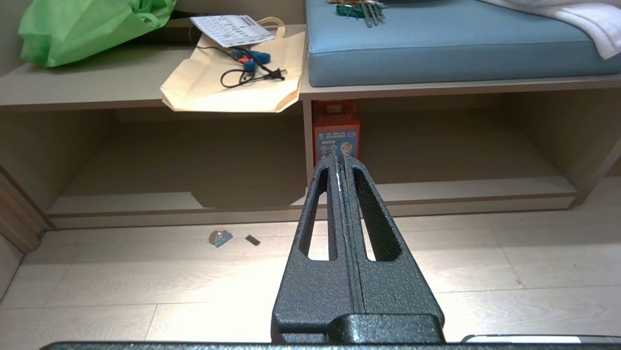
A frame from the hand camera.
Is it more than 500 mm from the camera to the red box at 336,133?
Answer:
yes
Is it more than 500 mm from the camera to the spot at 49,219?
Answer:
yes
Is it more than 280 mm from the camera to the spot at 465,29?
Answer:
yes
